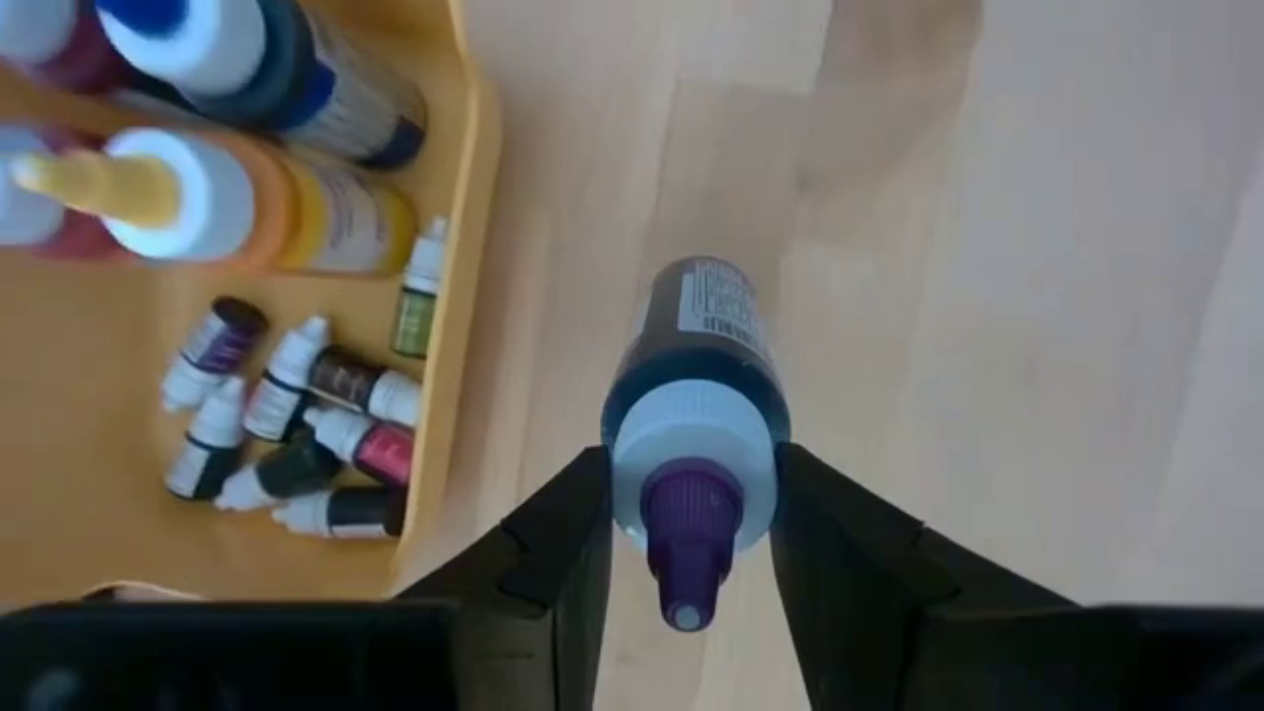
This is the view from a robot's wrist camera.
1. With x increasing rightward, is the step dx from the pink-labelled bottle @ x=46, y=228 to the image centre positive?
yes
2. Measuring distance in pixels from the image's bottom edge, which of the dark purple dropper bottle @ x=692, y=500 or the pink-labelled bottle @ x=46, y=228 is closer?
the dark purple dropper bottle
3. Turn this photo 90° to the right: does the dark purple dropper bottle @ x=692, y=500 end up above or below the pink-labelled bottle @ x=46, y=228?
below
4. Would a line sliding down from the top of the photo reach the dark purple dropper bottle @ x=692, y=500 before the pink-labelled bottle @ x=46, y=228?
no
